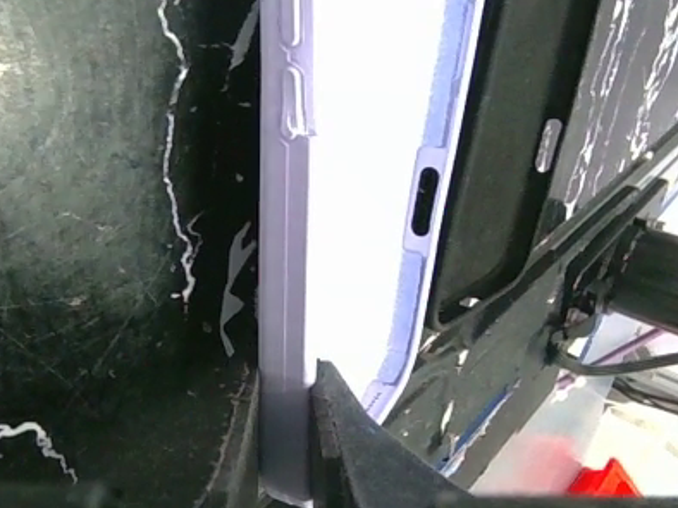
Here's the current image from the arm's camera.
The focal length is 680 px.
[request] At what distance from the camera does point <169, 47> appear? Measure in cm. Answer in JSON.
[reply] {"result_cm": 11}
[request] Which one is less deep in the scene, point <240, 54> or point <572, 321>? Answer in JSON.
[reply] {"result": "point <240, 54>"}
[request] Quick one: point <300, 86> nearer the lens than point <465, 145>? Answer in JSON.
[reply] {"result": true}
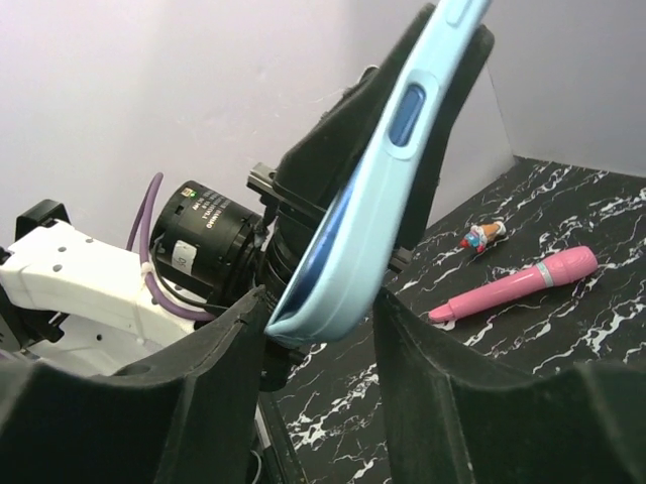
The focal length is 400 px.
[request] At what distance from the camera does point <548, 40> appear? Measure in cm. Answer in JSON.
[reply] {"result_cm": 66}
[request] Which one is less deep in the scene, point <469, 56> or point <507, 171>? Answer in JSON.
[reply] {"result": "point <469, 56>"}
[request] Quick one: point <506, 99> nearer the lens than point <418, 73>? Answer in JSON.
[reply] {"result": false}
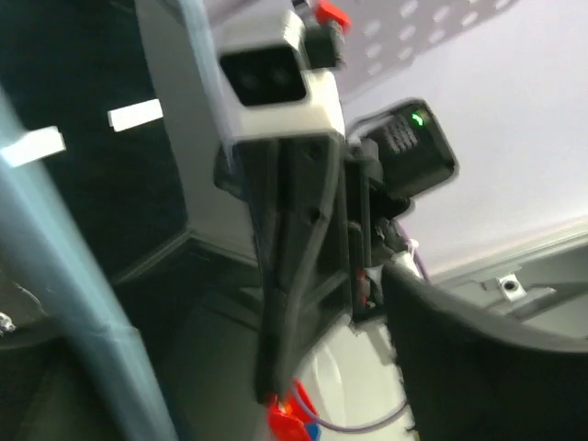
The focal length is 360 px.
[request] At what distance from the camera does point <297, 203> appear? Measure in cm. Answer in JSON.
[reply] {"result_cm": 18}
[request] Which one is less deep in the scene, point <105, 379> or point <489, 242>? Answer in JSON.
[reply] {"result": "point <105, 379>"}
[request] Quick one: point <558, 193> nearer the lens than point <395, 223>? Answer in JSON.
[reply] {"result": false}
